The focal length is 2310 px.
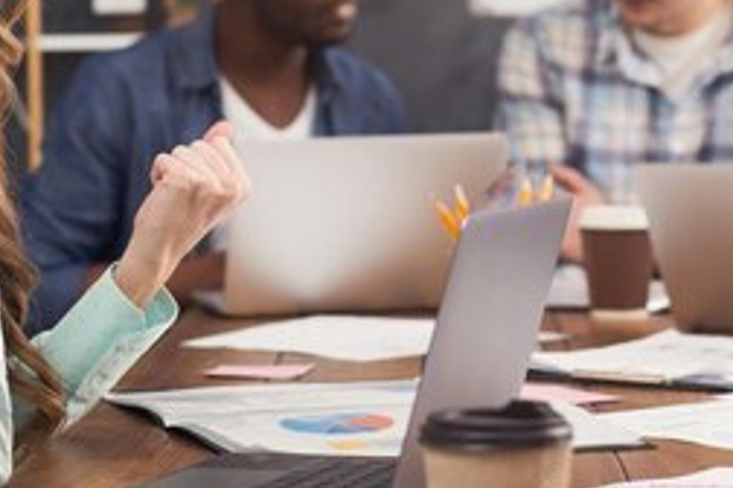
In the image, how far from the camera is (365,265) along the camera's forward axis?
286cm

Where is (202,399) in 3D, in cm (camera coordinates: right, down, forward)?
(-15, 14, 205)

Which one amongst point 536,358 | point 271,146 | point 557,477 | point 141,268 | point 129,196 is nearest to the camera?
point 557,477

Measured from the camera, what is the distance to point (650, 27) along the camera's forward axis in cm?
374

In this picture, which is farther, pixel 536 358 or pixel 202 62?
pixel 202 62

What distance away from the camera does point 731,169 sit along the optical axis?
2641 millimetres

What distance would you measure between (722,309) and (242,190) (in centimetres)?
86

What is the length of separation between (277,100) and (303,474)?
7.36ft

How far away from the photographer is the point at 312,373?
7.44ft

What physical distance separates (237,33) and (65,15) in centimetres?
79

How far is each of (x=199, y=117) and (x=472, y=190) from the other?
0.90 m

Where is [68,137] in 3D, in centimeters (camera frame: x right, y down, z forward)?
(-47, -17, 366)

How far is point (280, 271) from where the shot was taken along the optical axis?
2826 millimetres

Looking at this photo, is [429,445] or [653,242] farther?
[653,242]

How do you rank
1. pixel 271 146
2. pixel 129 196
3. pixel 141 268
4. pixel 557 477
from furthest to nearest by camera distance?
pixel 129 196
pixel 271 146
pixel 141 268
pixel 557 477

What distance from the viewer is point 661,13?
3.70 meters

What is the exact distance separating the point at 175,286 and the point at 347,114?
0.88 meters

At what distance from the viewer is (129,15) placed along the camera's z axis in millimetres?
4406

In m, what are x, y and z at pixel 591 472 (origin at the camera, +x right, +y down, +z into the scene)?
(0.16, 0.16, 1.68)

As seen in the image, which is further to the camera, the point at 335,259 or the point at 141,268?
the point at 335,259

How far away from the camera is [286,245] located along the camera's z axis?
9.27 feet

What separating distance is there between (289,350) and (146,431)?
1.91 ft

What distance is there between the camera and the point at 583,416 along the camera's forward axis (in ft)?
6.26
